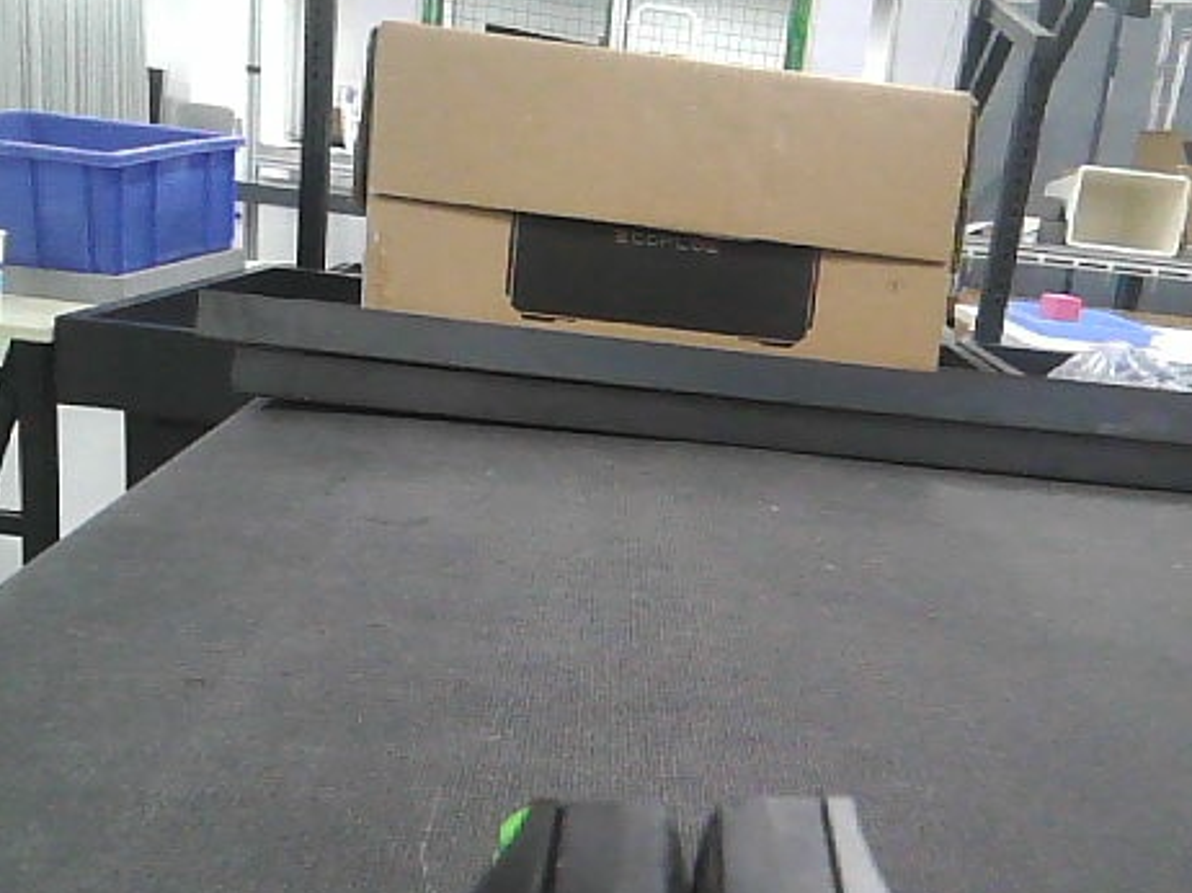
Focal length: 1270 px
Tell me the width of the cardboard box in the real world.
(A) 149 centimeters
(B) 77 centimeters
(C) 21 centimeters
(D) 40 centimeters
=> C
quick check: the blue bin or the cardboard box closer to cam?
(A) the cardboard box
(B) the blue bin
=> A
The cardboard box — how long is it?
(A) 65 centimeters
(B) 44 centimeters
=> B
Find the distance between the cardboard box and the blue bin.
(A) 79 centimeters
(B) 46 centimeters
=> A
